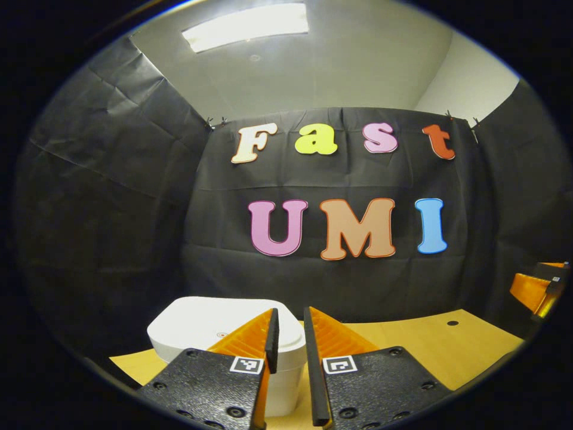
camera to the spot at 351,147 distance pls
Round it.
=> approximately 83 cm
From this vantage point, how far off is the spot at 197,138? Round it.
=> approximately 94 cm
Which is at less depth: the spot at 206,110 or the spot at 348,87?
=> the spot at 348,87
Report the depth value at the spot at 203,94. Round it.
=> approximately 134 cm
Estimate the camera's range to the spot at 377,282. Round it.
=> approximately 69 cm
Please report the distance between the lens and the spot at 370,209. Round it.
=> approximately 75 cm
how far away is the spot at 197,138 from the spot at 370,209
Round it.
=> approximately 103 cm
